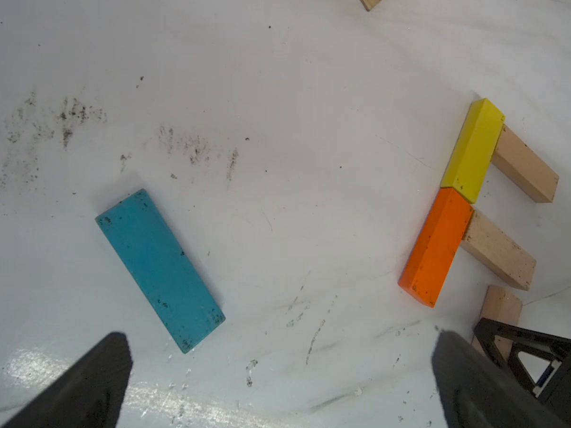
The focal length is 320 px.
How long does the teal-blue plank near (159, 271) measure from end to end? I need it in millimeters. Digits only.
89

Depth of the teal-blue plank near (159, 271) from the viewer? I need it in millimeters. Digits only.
184

